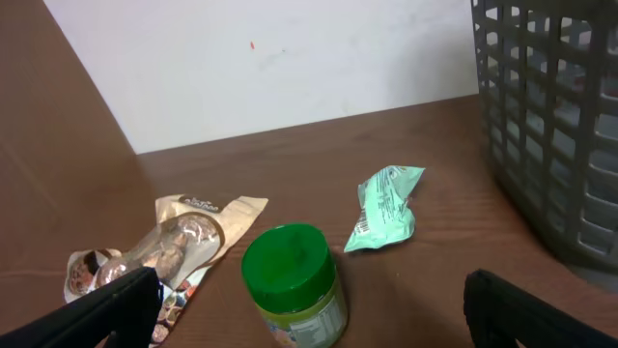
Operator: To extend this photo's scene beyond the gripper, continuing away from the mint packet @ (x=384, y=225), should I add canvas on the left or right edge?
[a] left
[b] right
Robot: [a]
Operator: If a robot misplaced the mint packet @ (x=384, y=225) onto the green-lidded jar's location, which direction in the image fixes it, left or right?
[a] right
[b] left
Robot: [a]
